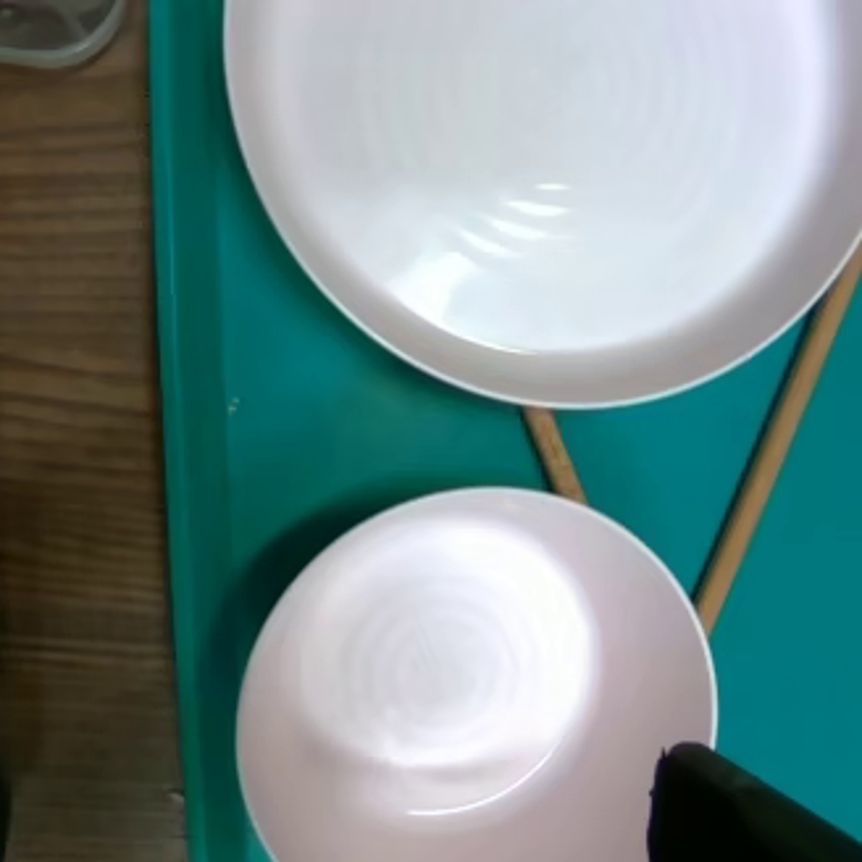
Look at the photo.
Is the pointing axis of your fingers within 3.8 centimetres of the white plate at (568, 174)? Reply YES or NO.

NO

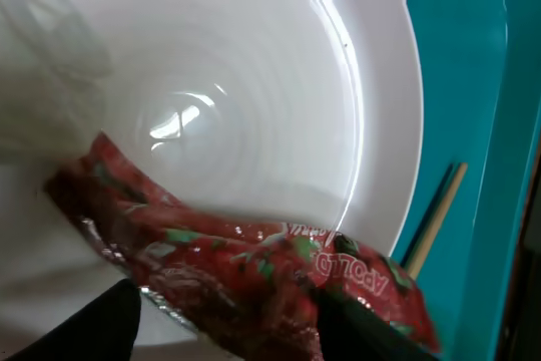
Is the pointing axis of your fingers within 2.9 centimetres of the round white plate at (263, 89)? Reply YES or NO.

NO

